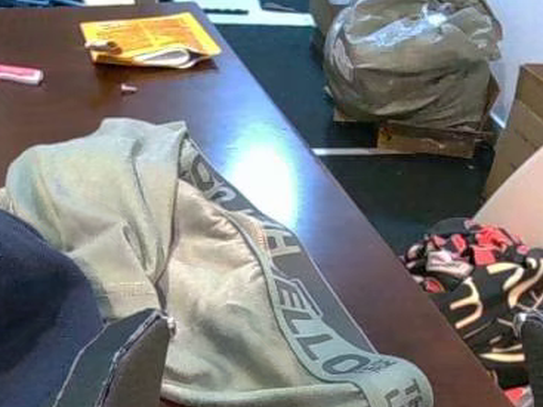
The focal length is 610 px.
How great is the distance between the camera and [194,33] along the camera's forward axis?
0.679 meters

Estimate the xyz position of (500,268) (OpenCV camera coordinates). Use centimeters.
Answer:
(20.1, 5.7, 52.0)

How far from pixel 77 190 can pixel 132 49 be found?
33.4 cm

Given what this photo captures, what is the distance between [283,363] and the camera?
262mm

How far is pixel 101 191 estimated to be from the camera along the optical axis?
317 millimetres

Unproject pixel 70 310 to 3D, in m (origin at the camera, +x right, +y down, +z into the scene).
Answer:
(-0.082, 0.044, 0.250)

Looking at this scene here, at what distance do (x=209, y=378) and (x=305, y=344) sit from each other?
47 mm

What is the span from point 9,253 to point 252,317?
10.8 centimetres

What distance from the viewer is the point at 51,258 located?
0.812 ft

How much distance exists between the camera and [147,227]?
0.303m

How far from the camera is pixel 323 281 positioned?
0.332 meters

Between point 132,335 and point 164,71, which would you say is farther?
point 164,71

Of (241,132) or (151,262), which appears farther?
(241,132)

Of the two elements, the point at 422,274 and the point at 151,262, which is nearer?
the point at 151,262

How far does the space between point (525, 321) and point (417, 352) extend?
195 mm

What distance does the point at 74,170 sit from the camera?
0.329 meters

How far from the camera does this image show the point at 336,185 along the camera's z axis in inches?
17.03

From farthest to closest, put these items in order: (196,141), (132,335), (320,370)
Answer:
1. (196,141)
2. (320,370)
3. (132,335)

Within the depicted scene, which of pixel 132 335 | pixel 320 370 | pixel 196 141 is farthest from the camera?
pixel 196 141

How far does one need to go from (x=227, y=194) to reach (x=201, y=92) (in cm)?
18.3

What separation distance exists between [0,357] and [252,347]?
10.2 cm

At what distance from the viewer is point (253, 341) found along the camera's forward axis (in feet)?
0.893

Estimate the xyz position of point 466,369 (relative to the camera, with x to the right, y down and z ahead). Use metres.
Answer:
(0.095, 0.081, 0.285)
